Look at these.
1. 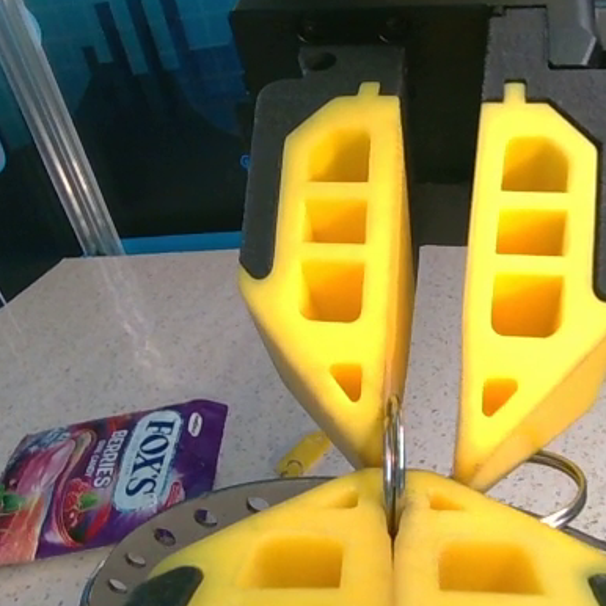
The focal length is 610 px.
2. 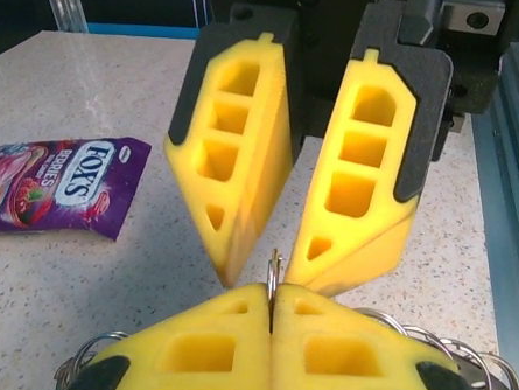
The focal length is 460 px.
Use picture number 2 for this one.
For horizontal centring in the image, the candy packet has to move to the right.
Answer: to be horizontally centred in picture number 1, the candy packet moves right.
